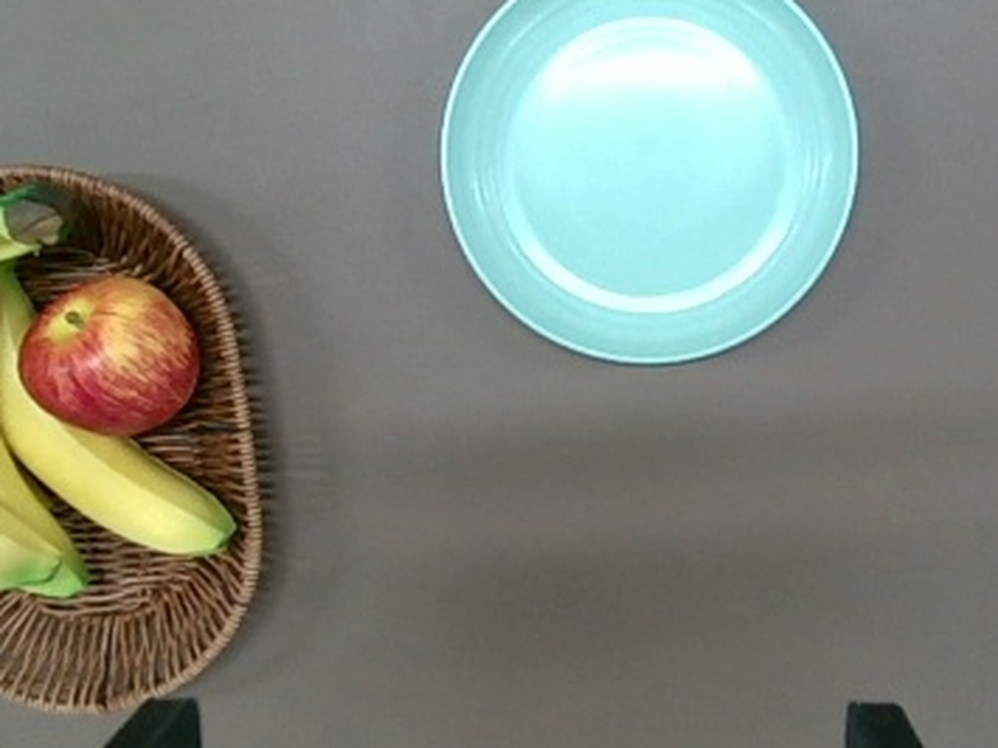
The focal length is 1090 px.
1. Which image half, right or left, should the arm drop a lid in so it shares a side with the red apple? Return JSON.
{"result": "left"}
2. Which side should I shove the red apple from, right or left, so it slides out of the frame across the closer side edge? Return JSON.
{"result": "right"}
